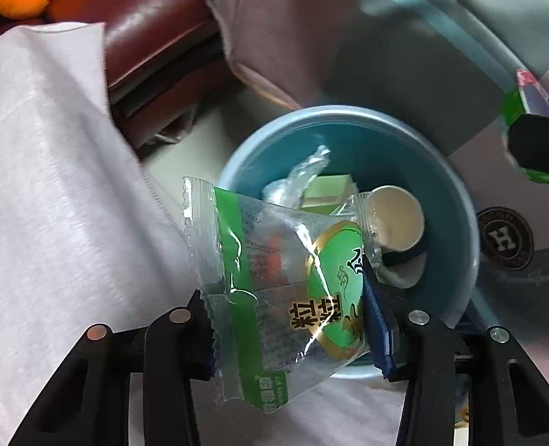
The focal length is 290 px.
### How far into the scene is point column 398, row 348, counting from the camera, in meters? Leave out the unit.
0.068

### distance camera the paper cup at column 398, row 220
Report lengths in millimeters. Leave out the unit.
284

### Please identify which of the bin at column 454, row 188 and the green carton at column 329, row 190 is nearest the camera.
bin

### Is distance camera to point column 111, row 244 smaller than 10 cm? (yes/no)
no

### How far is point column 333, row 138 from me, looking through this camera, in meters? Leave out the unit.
0.273

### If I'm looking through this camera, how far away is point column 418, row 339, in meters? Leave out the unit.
0.066

